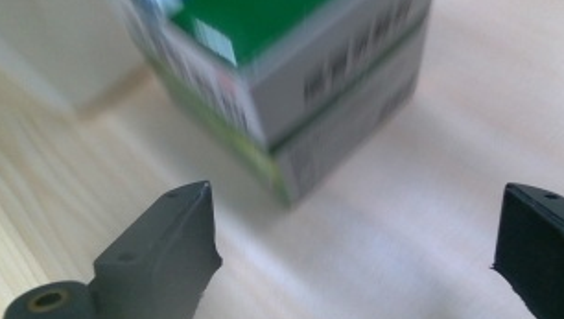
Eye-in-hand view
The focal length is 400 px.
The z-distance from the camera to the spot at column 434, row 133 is 16.1 centimeters.
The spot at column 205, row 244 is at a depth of 9.5 centimeters.
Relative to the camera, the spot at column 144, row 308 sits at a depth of 6.7 centimeters.
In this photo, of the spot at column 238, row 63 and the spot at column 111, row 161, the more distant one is the spot at column 111, row 161.
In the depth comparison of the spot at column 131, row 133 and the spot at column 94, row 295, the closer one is the spot at column 94, row 295.
